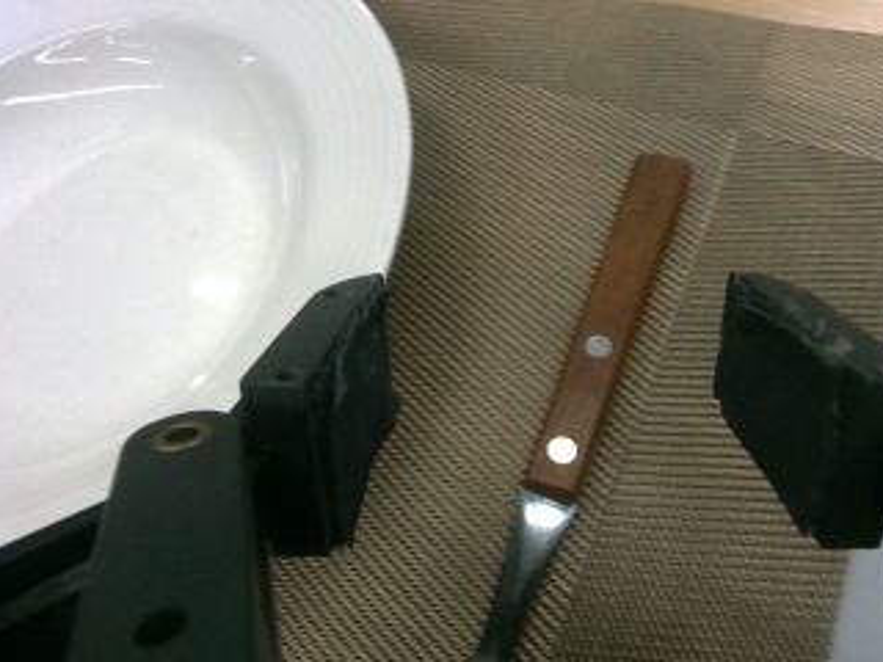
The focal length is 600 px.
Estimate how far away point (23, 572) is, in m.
0.063
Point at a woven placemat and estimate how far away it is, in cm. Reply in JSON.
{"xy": [558, 86], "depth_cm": 19.8}
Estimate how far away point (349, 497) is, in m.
0.083
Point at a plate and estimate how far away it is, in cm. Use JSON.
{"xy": [169, 136], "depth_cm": 19.7}
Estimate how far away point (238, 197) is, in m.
0.184
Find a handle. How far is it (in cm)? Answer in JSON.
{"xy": [660, 172], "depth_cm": 16.6}
